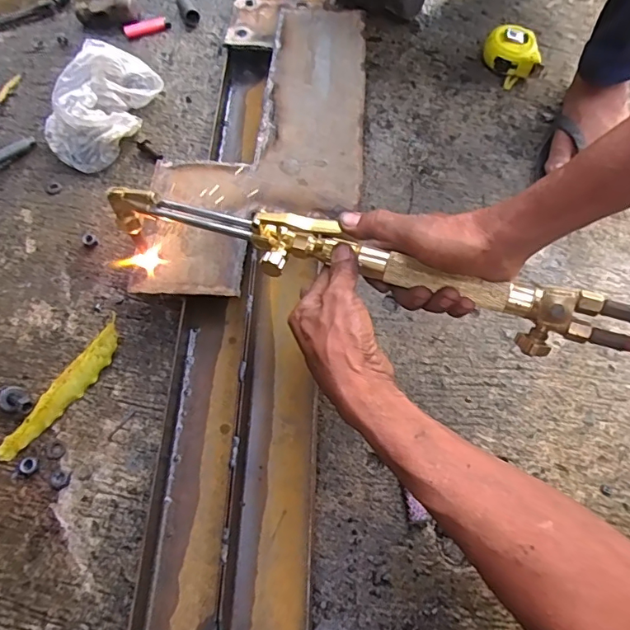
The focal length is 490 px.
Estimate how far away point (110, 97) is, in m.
0.664
